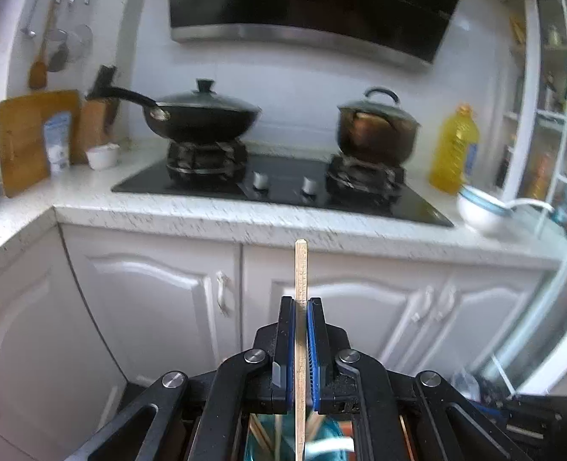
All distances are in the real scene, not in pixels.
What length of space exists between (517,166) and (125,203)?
122.0cm

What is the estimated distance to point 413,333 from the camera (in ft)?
1.880

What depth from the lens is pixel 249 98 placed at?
33.32 inches

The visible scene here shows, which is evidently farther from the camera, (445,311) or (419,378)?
(445,311)

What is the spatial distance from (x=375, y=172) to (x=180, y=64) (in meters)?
0.788

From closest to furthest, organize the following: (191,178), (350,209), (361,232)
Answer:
(361,232), (350,209), (191,178)

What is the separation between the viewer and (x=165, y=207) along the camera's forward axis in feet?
1.410

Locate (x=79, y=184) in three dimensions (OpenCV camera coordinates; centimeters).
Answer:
(-52.0, -12.3, 51.0)

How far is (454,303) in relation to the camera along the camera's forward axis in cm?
52.8

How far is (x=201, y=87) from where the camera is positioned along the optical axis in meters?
0.588

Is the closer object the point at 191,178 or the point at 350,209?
the point at 350,209

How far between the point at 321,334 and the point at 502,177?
1196mm

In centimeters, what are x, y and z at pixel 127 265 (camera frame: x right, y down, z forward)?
(-33.2, 6.9, 48.2)

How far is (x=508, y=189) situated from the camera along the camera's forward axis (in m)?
0.729

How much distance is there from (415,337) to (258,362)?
0.660 meters

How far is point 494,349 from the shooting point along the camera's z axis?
2.254ft

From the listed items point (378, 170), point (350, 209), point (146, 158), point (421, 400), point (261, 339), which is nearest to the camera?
point (421, 400)

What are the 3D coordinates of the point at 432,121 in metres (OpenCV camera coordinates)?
(0.573, -0.437, 0.843)

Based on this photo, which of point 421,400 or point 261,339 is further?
point 261,339

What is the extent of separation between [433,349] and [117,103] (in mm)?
1239

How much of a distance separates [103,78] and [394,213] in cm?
92.4

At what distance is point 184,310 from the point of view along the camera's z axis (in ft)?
1.749

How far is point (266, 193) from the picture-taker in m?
0.505
